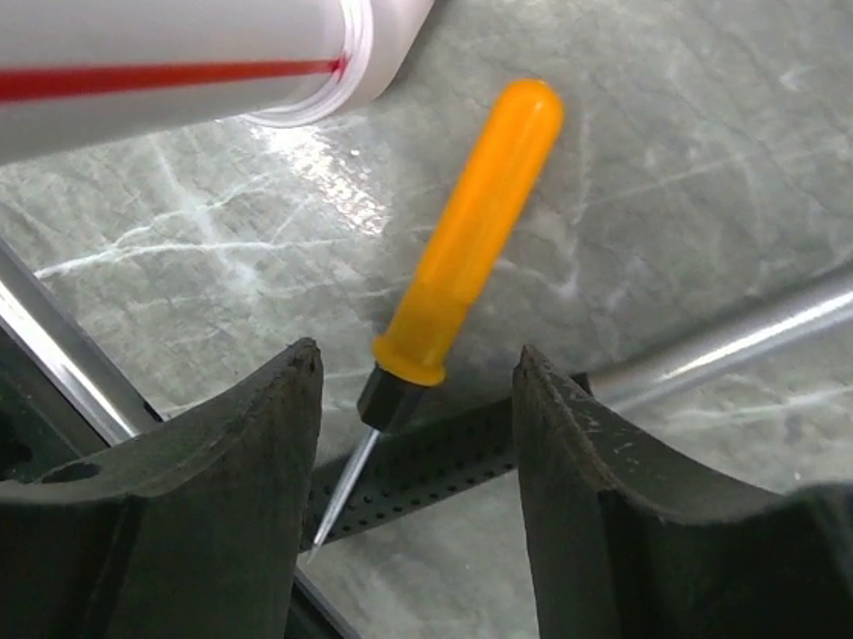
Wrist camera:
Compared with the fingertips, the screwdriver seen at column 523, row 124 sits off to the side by 23 mm to the right.
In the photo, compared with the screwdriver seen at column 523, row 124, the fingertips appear lower.
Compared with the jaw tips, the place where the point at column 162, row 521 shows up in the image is lower.
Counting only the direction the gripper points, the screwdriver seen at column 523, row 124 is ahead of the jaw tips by 33 mm.
